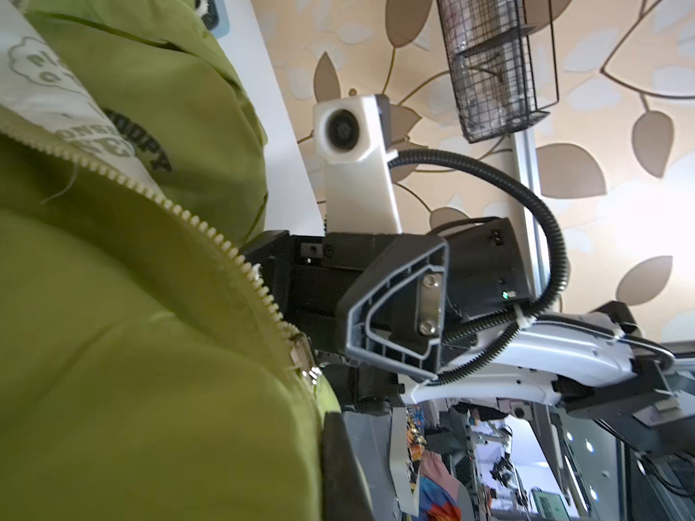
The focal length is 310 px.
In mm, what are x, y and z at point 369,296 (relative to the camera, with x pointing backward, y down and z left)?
(-133, 14, -9)

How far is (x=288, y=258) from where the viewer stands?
0.214m

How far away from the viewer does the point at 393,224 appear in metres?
0.216

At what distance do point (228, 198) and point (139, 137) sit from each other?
0.075 m

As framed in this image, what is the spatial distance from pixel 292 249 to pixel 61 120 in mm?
137

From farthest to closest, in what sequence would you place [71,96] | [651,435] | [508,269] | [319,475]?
[651,435] > [508,269] > [71,96] > [319,475]

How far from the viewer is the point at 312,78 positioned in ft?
2.143

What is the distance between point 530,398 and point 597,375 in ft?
0.298

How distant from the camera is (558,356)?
35.4 centimetres

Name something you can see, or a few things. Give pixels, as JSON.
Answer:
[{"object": "jacket", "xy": [65, 313]}, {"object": "cream zipper teeth", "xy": [211, 230]}, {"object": "metal slider", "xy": [303, 356]}]

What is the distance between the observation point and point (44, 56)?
12.5 cm

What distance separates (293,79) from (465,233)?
1.875ft

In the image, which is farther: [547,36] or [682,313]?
[682,313]

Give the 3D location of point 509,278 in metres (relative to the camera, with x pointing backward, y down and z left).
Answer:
(-0.245, 0.012, -0.119)

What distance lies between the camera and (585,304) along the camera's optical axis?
28.10 inches

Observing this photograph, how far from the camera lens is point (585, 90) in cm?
56.6

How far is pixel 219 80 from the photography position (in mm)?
248

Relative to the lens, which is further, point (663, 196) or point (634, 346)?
point (663, 196)
